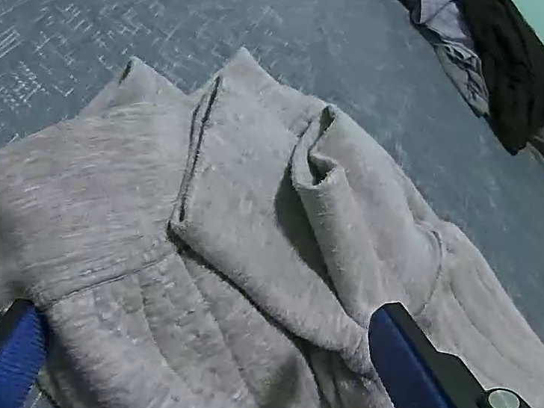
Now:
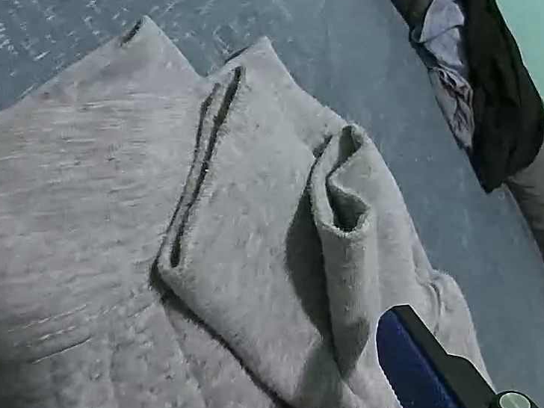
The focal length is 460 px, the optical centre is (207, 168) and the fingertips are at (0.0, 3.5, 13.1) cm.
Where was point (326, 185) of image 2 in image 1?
[307, 156]
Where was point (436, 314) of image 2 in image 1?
[438, 255]
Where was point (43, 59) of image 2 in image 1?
[71, 94]
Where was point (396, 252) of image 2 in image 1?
[385, 204]
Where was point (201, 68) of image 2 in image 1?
[195, 85]
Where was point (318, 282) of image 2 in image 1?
[308, 234]
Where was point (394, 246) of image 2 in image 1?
[382, 199]
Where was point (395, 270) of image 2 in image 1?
[387, 220]
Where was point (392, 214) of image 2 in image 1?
[376, 172]
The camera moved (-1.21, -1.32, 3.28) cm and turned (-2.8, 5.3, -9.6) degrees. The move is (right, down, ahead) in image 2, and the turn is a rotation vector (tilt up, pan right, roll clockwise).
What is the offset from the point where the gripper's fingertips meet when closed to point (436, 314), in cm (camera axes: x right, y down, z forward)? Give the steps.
In image 1: (438, 255)
Lens distortion: too large to triangulate
Depth by eye ≈ 17.0 cm
Right of the camera ≈ 9.7 cm
Down from the camera ≈ 6.2 cm
From the fingertips = (right, down, depth) − fingertips = (9.7, 6.2, 17.0) − (0.0, 3.5, 13.1) = (9.7, 2.7, 3.9) cm
Would the fingertips close on that exact spot? no
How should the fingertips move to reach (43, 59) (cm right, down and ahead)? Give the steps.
In image 1: (71, 94)
Lens distortion: too large to triangulate
Depth by eye ≈ 14.1 cm
Right of the camera ≈ -5.4 cm
Down from the camera ≈ -3.6 cm
From the fingertips = (right, down, depth) − fingertips = (-5.4, -3.6, 14.1) − (0.0, 3.5, 13.1) = (-5.4, -7.1, 1.0) cm
Would the fingertips close on that exact spot? no
